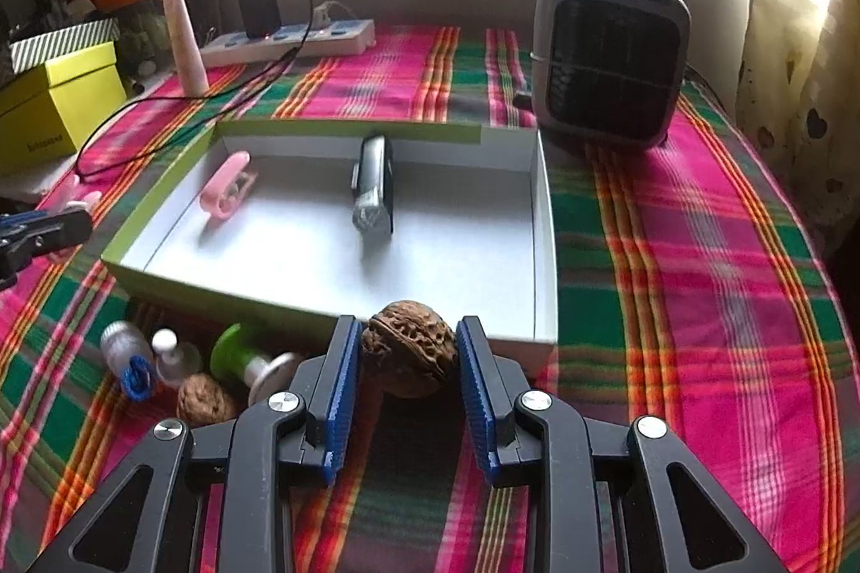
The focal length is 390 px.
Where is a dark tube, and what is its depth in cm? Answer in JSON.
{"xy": [374, 184], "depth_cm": 21.4}
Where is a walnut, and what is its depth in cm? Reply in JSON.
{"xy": [409, 348], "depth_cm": 10.7}
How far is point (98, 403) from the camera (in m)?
0.15
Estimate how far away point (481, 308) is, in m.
0.19
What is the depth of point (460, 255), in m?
0.21
